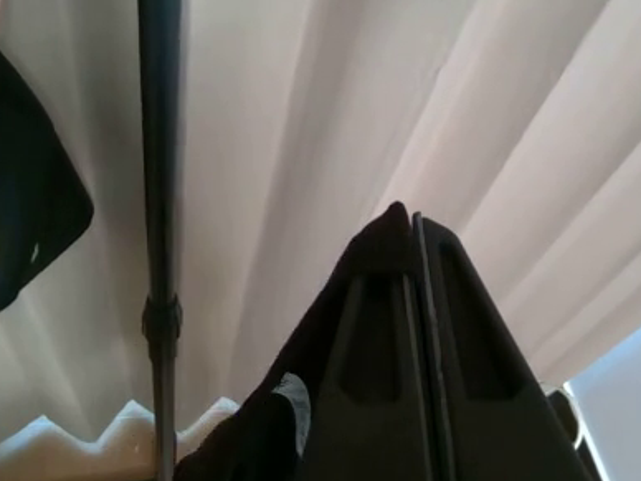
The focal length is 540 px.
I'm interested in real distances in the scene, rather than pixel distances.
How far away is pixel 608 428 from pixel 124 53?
129.7 cm

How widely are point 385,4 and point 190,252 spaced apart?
411 mm

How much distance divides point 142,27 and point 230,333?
0.82 meters

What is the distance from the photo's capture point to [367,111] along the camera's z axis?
59.6 cm

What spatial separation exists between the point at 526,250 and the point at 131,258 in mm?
609

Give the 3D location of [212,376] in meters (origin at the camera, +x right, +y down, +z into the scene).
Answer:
(-0.219, 0.281, 1.133)

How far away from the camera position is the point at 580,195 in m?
0.76

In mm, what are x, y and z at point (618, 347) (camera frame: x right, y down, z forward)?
(714, 256, 1216)

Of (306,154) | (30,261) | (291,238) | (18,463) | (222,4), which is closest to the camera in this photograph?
(222,4)

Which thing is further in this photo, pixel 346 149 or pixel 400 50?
pixel 346 149

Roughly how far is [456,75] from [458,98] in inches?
1.61

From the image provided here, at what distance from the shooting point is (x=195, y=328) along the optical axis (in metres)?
0.94

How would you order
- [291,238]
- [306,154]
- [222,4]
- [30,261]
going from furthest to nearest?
[291,238], [306,154], [30,261], [222,4]

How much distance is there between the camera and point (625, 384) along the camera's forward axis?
119.0 centimetres

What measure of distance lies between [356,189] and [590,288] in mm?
579

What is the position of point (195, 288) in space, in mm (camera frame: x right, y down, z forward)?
(-184, 73, 836)

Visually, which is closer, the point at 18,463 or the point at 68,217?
the point at 68,217

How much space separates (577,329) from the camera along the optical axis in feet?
3.68

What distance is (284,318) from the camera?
936 millimetres

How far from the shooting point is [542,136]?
64.9cm

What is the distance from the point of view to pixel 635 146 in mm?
687

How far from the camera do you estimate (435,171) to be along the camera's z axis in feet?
2.30

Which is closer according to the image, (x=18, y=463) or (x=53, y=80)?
(x=53, y=80)
